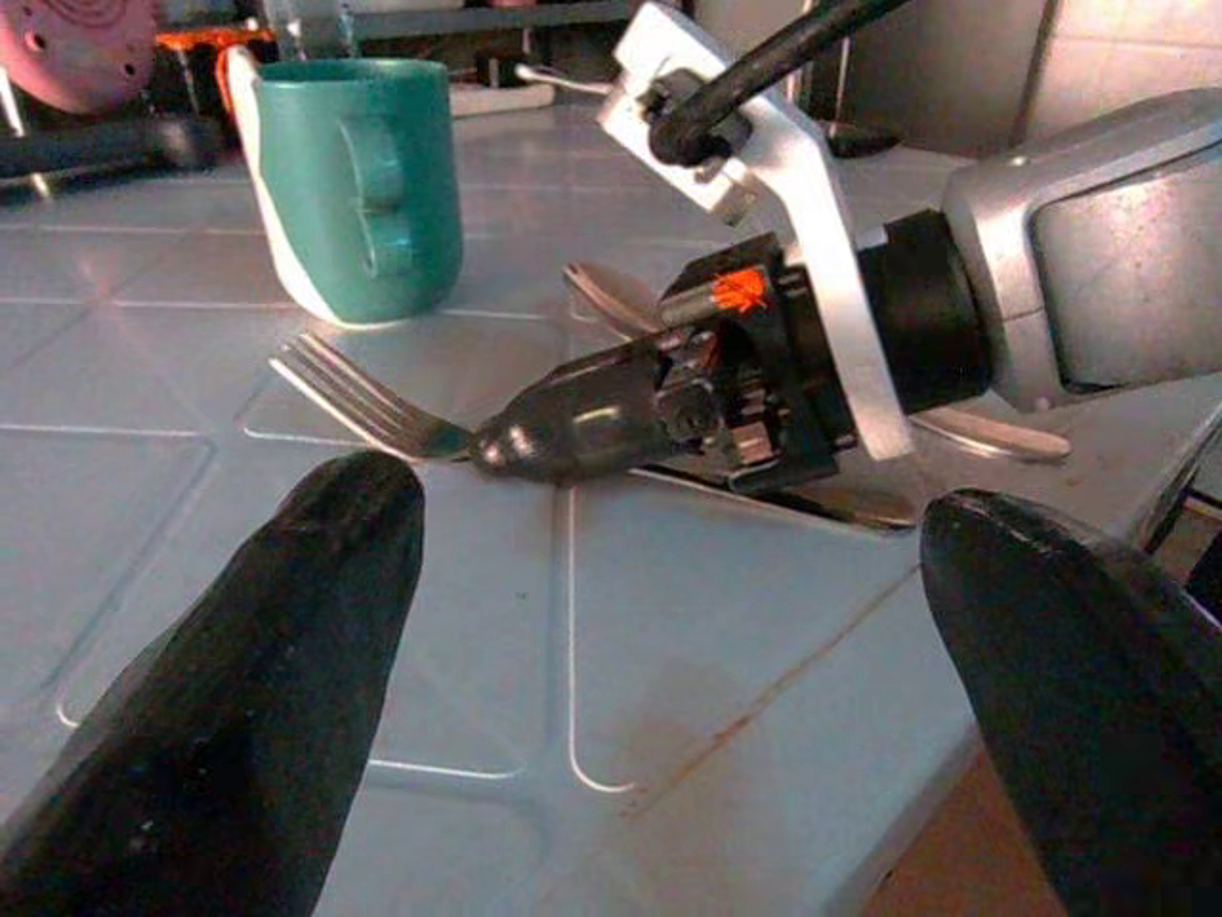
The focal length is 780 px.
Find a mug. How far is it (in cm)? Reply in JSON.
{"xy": [346, 138], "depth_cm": 25.8}
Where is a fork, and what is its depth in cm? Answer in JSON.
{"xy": [388, 421], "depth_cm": 25.1}
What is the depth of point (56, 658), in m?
0.170
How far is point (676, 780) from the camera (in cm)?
14.6
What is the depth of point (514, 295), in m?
0.343
